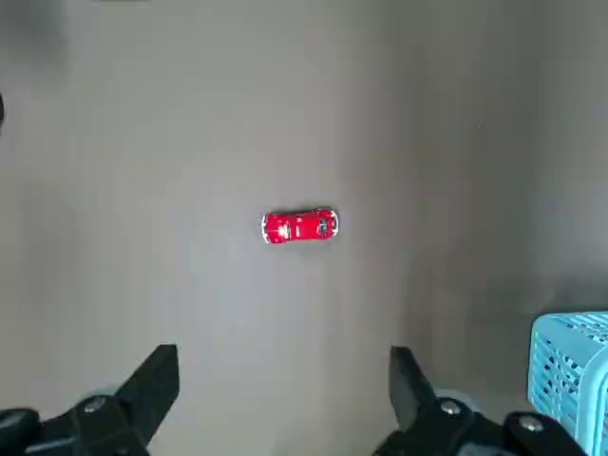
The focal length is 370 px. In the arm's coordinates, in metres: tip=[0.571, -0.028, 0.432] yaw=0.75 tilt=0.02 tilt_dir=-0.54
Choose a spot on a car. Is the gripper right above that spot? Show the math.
Car: pixel (299, 227)
Going straight down, the gripper lands at: (303, 228)
Offset right in the picture ≈ -0.006 m
Offset up in the picture ≈ 0.003 m
Picture right, in the arm's axes = (cos(yaw), sin(yaw)) = (cos(0.75), sin(0.75)) = (0.732, 0.682)
Picture up, in the arm's axes = (-sin(yaw), cos(yaw)) = (-0.682, 0.732)
Move = offset right × picture right + offset up × picture up = -0.006 × (0.732, 0.682) + 0.003 × (-0.682, 0.732) = (-0.006, -0.002) m
Target = tip + move = (0.571, -0.028) + (-0.006, -0.002) = (0.565, -0.030) m
Distance to move = √((-0.006)² + (-0.002)²) = 0.006 m
Lined up (within 0.02 m)? 0.006 < 0.02, so yes
